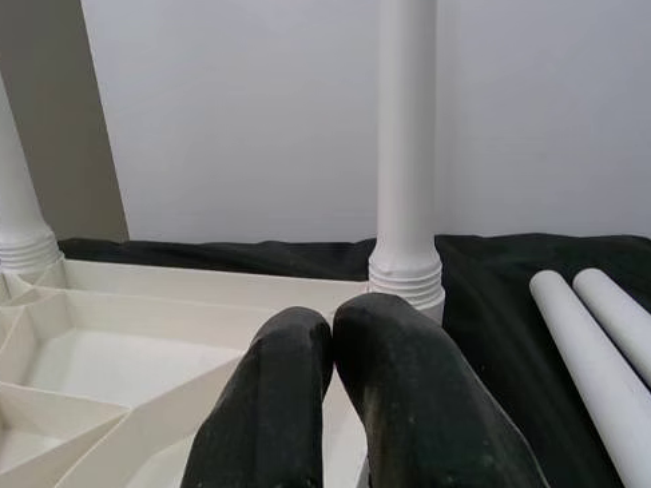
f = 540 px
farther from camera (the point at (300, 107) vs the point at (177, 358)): The point at (300, 107)
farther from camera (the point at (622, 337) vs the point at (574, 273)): The point at (574, 273)
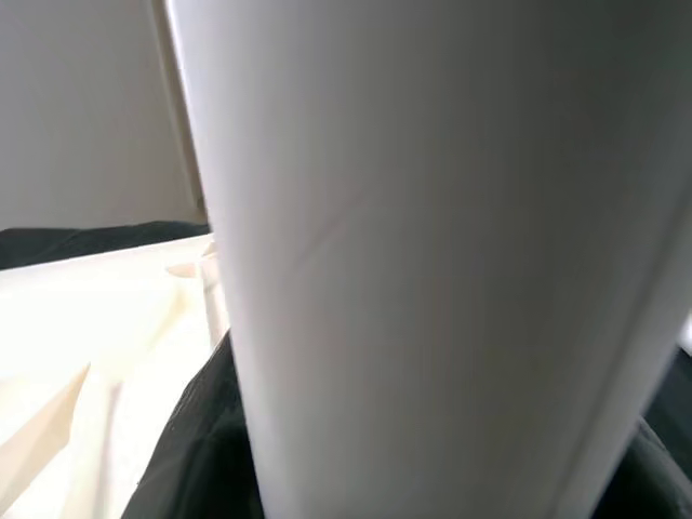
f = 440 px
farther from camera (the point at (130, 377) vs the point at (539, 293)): The point at (130, 377)
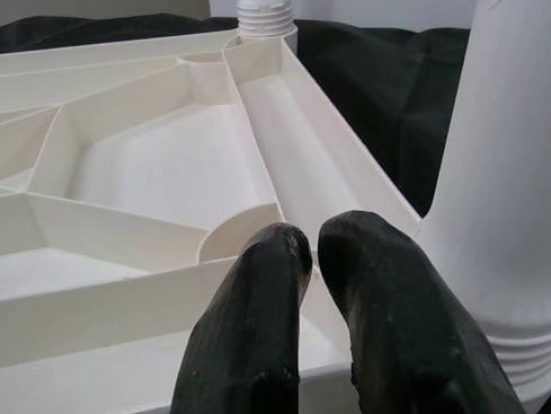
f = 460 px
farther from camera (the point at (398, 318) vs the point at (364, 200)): The point at (364, 200)
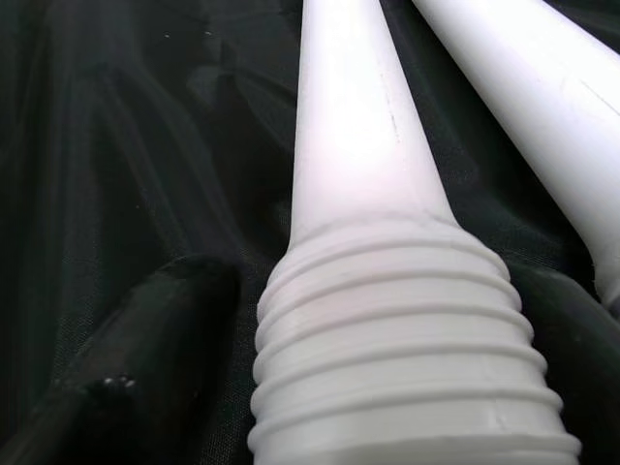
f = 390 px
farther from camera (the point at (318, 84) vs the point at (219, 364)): The point at (318, 84)
